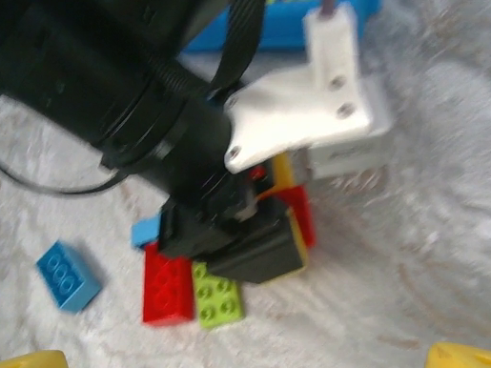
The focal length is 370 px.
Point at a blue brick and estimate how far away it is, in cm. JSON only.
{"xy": [72, 284], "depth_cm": 31.3}
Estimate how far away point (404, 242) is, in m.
0.247
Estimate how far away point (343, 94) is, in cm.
16.5
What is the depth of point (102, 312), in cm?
31.6
